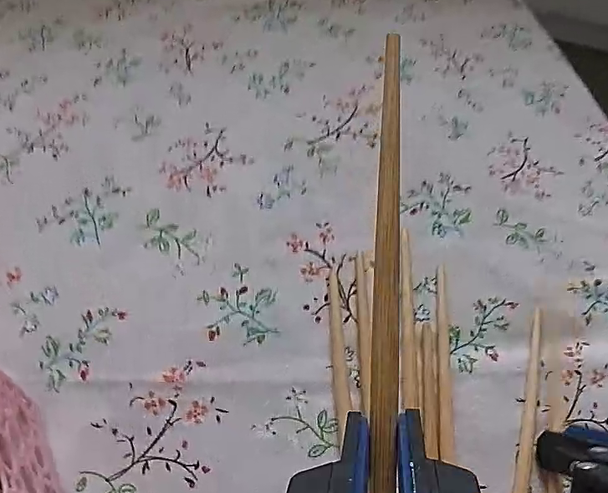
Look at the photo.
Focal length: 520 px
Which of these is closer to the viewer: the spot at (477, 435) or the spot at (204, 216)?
spot at (477, 435)
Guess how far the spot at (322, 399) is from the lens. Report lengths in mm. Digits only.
227
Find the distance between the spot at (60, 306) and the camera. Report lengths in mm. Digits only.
246
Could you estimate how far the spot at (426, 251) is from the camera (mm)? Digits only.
275
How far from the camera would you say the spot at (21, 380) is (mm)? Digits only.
224
